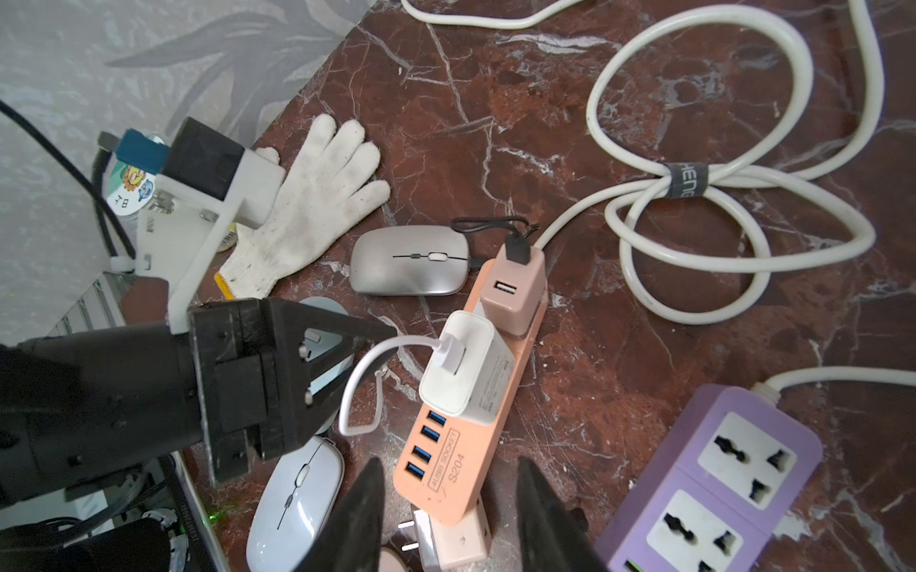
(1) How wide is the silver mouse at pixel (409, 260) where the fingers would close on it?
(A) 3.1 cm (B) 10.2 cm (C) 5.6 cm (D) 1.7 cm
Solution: (C)
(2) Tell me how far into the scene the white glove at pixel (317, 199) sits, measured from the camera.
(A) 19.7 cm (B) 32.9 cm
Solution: (B)
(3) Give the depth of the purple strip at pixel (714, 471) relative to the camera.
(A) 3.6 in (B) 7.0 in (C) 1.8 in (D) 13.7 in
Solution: (B)
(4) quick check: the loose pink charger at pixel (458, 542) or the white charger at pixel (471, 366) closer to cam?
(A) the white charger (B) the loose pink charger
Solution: (A)
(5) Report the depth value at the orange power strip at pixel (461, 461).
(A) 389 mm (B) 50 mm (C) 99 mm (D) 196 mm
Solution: (D)
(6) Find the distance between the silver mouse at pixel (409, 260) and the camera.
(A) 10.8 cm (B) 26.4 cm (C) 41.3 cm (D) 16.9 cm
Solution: (B)
